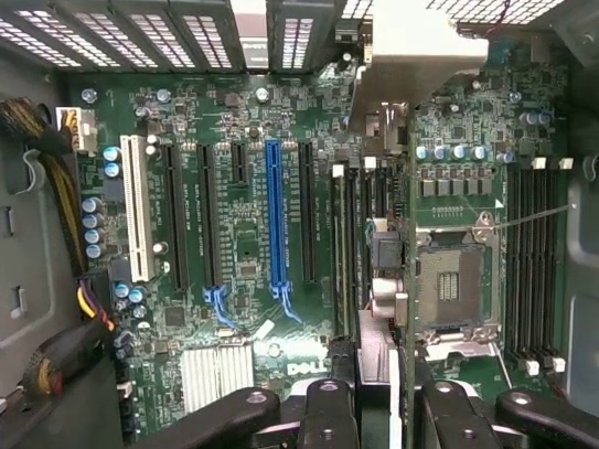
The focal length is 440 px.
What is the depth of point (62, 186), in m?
0.239
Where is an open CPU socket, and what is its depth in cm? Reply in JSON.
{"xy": [450, 284], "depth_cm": 30.4}
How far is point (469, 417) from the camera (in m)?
0.093
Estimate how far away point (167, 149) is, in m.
0.257
